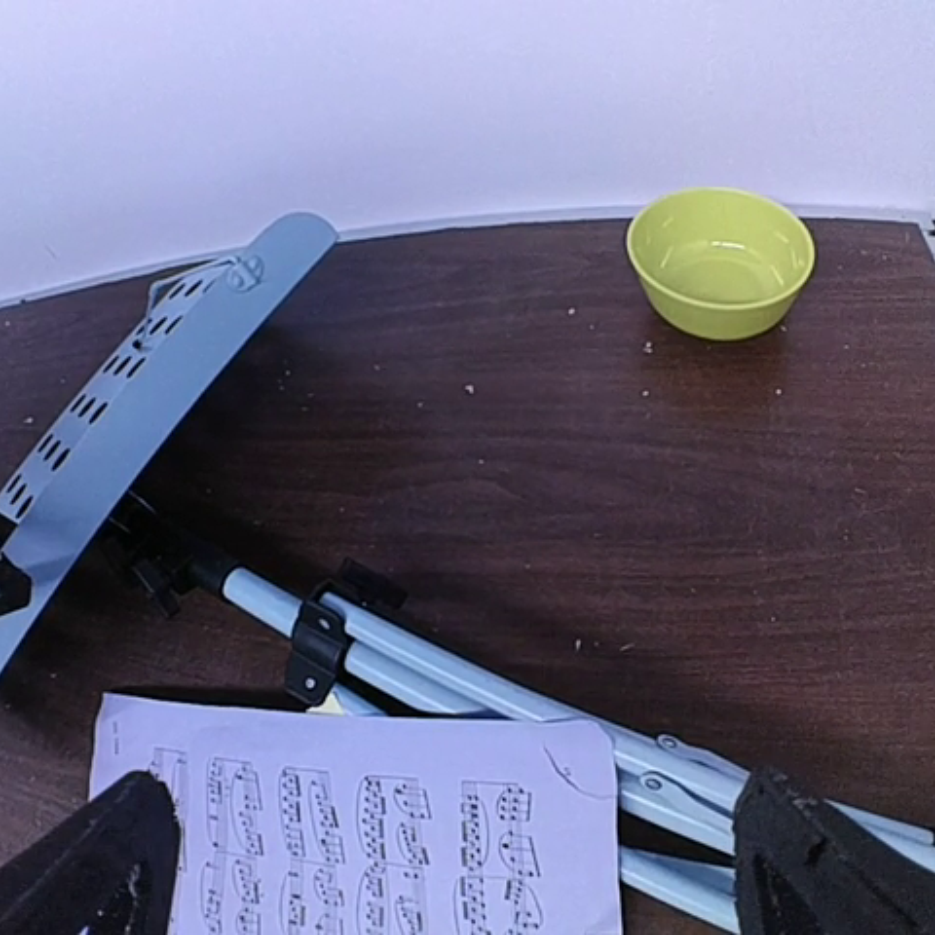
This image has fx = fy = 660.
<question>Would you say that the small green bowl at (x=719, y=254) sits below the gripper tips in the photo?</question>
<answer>no</answer>
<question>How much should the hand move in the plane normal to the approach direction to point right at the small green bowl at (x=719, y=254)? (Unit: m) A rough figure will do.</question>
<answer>right: 0.18, up: 0.06</answer>
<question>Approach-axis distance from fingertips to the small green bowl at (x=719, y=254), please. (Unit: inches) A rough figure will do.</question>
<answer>14</answer>
